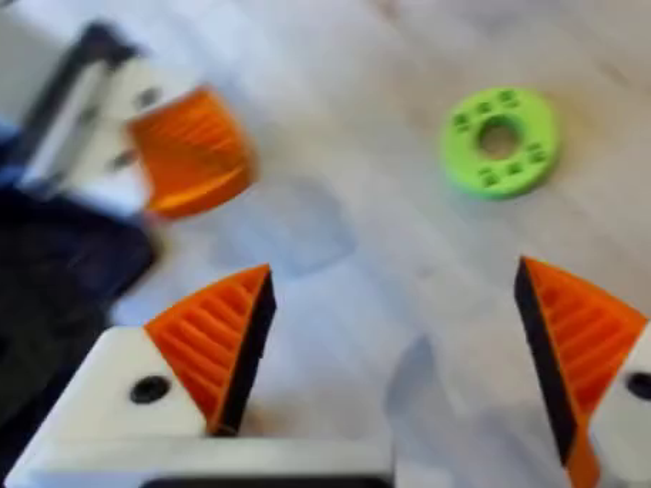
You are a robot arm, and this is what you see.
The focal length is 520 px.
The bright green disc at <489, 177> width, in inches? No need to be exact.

3 in

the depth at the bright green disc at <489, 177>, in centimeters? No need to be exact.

40 cm

